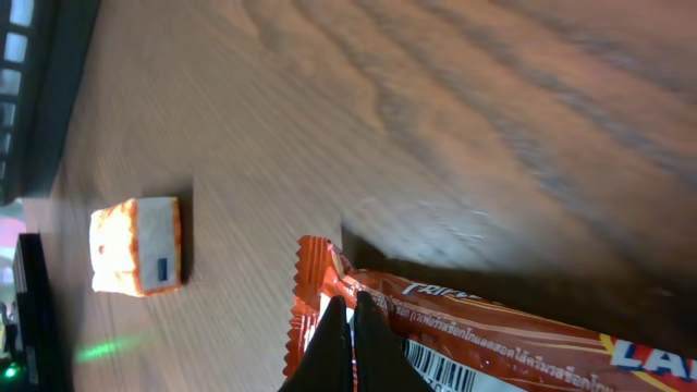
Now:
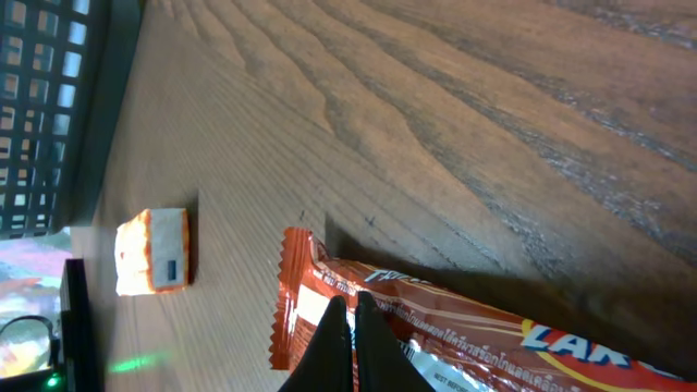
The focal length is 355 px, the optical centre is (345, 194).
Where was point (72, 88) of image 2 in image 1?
[23, 39]
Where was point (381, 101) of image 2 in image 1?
[460, 105]
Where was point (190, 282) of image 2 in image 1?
[183, 282]
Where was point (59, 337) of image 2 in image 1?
[15, 321]
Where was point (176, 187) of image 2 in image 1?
[163, 170]
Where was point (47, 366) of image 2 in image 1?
[3, 353]
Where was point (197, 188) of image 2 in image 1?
[191, 175]
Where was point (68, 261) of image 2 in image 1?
[21, 237]
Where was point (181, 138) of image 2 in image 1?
[168, 113]
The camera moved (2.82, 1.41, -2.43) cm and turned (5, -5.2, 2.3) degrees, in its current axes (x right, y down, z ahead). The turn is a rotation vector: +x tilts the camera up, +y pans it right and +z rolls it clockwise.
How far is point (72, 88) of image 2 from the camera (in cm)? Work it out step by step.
Match in image 1: (23, 39)
Lens distortion: small
Without the rotation = (23, 39) rotated by (-5, 5.2, -2.3) degrees = (81, 95)
Parallax in x = 81 - 72 = 9 px, too small to triangulate
Estimated depth ≈ 36.4 cm
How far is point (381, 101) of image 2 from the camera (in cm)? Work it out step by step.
Match in image 1: (460, 105)
Lens distortion: small
Without the rotation = (460, 105) rotated by (-5, 5.2, -2.3) degrees = (491, 130)
Parallax in x = 491 - 381 = 110 px
Pixels from centre = 491 - 345 = 146 px
Depth = (focal length · move right - pixels from centre · move ahead) / parallax = (355 · 2.82 - 146 · (-2.43)) / 110 = (1001.1 - (-354.78)) / 110 = 1355.88 / 110 = 12.3 cm
